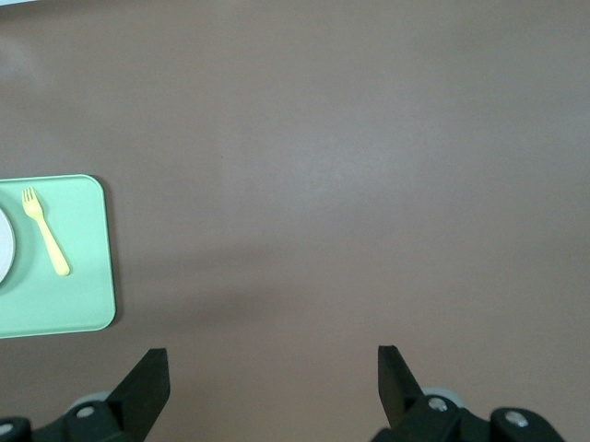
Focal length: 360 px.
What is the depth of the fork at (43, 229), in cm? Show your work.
Real span ≈ 15.8 cm
Opposite edges: (25, 189), (64, 276)
Span in the image = √((64 - 25)² + (276 - 189)²) = 95 px
Depth = focal length · real span / span in the image = 360 · 15.8 / 95 = 59.9 cm
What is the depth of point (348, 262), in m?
0.626
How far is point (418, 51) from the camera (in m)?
0.609
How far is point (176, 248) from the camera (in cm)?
61.1
